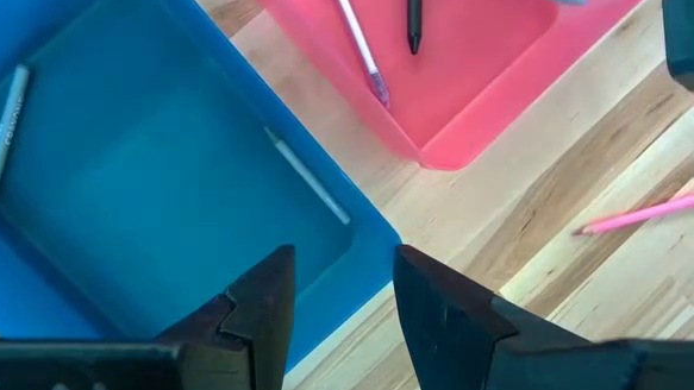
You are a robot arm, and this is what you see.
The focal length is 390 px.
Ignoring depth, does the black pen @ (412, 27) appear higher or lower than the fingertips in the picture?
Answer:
Higher.
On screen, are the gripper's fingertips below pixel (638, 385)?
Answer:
No.
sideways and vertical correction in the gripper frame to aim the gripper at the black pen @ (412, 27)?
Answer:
Right: 5.6 cm / up: 7.5 cm.
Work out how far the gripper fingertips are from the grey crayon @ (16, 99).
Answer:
25.6 cm.
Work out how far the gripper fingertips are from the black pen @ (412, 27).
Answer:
21.6 cm.
